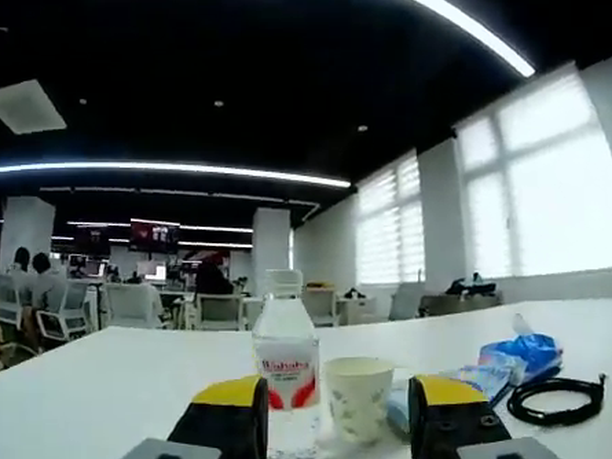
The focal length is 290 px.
farther from camera: the spot at pixel [149, 177] or the spot at pixel [461, 316]? Answer in JSON.
Answer:
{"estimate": "spot at pixel [149, 177]"}
What distance is the spot at pixel [303, 312] from the camera at in meters? Answer in JSON.
Answer:
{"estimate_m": 0.24}
Estimate how far from the lens the spot at pixel [374, 37] is. I need it in meters. Answer in JSON.
Answer:
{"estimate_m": 2.08}
How far does the spot at pixel [359, 370] lie from the point of view of this shot in meters? Answer in JSON.
Answer:
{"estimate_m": 0.28}
How much is the distance from the spot at pixel [374, 37] to the spot at pixel [149, 177] in meters? Answer in JSON.
Answer:
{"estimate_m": 4.00}
